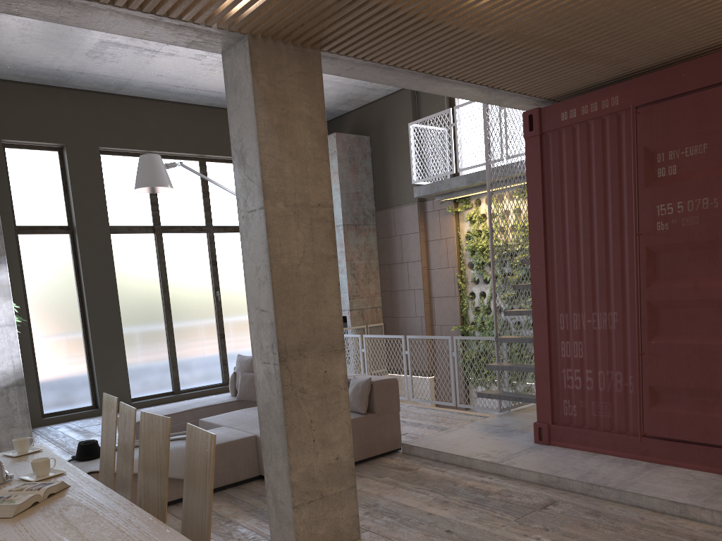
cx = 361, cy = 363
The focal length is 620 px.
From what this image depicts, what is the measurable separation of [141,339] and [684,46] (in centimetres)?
887

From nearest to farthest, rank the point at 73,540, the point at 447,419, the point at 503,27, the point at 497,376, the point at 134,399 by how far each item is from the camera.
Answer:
the point at 73,540, the point at 503,27, the point at 497,376, the point at 447,419, the point at 134,399

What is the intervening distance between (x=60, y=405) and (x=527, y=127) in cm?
807

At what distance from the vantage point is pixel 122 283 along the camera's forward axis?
10355 mm

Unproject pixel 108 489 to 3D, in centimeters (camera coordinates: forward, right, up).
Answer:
(297, -121, -60)

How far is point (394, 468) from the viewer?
5.92 m

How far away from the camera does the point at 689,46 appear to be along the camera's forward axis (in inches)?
174

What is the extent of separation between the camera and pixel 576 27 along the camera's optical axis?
12.8 feet

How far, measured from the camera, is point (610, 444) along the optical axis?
5.42m

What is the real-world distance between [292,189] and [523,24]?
1.73 m

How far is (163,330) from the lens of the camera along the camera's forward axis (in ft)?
35.6

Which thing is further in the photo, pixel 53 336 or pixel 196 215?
pixel 196 215

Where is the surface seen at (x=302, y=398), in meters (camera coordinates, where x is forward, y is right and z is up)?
(3.97, -0.37, -0.22)

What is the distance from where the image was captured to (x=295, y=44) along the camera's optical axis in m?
3.80

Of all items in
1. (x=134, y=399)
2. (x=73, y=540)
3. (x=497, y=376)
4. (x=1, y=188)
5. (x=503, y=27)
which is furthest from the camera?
(x=134, y=399)

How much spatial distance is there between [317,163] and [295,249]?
23.1 inches

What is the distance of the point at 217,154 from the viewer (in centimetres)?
1110

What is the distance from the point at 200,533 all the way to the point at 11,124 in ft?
29.0

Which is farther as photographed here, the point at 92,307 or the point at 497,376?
the point at 92,307

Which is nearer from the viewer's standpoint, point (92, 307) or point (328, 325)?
point (328, 325)

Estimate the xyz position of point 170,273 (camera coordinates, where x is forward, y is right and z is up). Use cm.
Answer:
(1087, -334, 158)

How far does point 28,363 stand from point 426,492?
7.03 m

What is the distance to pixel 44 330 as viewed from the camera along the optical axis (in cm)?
964
